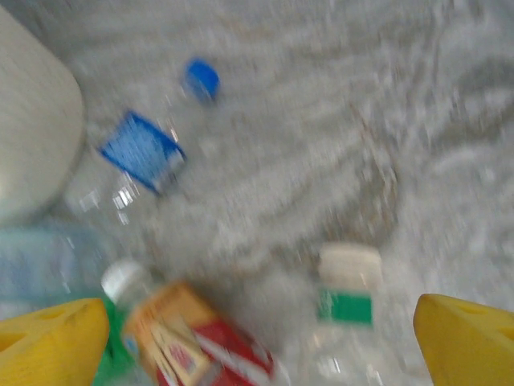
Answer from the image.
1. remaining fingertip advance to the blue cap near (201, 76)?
About 0.205 metres.
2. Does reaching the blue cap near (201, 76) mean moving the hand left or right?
It's left for the blue cap near (201, 76).
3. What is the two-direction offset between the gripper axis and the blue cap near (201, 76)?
The gripper should go 0.047 metres left and 0.049 metres up.
